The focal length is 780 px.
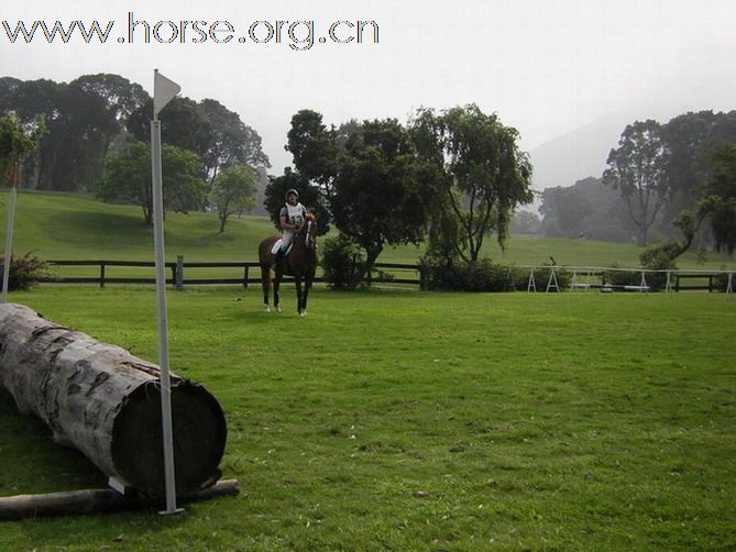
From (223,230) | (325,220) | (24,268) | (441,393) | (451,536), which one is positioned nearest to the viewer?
(451,536)

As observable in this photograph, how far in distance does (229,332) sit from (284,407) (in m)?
6.78

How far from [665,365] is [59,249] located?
51746 millimetres

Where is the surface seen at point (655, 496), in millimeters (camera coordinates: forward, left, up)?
(5949, -2188, -1681)

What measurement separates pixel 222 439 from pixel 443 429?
280cm

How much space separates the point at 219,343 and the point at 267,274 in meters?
7.69

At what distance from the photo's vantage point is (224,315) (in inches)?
746

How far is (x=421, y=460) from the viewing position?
6.90 metres

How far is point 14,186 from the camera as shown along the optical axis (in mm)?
10195

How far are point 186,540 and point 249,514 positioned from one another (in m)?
0.61

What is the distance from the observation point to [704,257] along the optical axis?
5681cm

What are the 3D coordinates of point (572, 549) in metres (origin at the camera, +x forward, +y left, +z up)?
(4.95, -1.30, -1.73)

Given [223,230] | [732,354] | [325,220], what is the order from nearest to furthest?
[732,354] < [325,220] < [223,230]

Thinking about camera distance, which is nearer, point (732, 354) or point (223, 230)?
point (732, 354)

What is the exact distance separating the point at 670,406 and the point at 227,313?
40.0ft

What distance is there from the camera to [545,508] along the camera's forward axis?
565 cm

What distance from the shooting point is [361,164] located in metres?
33.5

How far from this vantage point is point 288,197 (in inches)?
737

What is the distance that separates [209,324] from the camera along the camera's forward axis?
54.7 ft

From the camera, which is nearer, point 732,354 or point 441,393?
point 441,393

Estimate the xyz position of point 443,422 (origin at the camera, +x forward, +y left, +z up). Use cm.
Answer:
(831, -81, -156)

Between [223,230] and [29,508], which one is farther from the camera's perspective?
[223,230]

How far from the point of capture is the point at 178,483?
5.75 m
